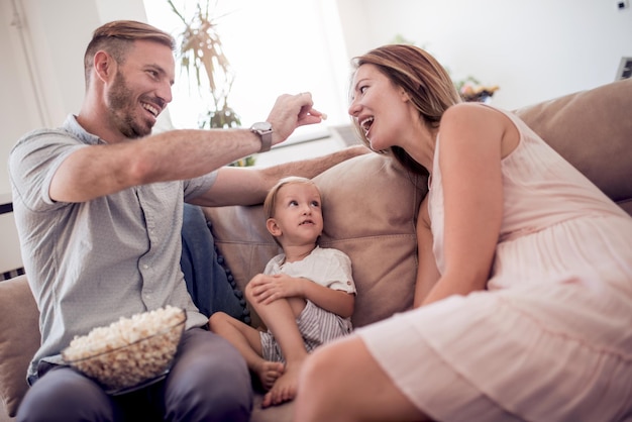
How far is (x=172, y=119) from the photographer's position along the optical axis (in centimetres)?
427

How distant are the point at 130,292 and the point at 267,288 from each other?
1.24 feet

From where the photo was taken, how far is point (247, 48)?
4902 mm

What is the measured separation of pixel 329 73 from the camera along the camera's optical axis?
18.1 ft

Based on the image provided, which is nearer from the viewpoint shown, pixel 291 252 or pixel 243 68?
pixel 291 252

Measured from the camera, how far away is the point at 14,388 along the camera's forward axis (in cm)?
151

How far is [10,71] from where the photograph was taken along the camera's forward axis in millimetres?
3066

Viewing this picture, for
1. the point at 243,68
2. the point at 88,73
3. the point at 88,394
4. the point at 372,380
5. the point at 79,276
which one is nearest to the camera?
the point at 372,380

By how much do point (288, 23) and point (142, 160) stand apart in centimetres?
430

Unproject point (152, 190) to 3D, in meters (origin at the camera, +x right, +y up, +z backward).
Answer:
(-0.49, 0.06, -1.61)

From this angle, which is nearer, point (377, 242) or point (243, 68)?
point (377, 242)

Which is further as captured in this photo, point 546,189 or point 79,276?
point 79,276

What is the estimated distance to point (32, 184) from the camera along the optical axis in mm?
1386

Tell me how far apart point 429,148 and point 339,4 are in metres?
4.23

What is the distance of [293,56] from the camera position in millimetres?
5234

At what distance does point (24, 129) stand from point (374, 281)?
8.06ft

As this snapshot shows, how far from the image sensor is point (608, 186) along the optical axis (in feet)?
4.56

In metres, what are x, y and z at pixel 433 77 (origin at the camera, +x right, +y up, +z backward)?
(0.33, 0.37, -1.49)

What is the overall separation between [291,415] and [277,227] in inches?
26.8

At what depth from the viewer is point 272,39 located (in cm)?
506

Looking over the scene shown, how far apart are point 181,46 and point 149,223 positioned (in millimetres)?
2463

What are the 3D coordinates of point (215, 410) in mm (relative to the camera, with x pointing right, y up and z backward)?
(-210, -416, -1119)

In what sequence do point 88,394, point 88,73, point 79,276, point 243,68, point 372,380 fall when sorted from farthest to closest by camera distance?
point 243,68 > point 88,73 > point 79,276 > point 88,394 > point 372,380
